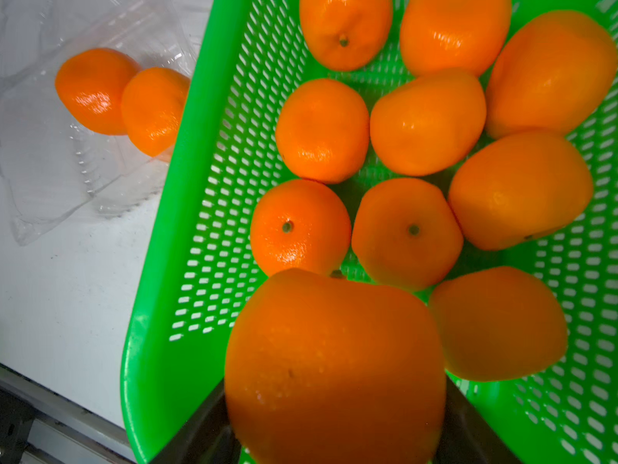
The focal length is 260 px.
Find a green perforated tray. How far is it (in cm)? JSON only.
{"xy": [617, 406], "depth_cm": 12.0}
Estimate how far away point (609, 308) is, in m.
0.131
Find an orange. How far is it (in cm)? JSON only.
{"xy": [336, 376], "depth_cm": 6.5}
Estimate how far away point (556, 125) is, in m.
0.159
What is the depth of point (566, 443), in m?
0.139
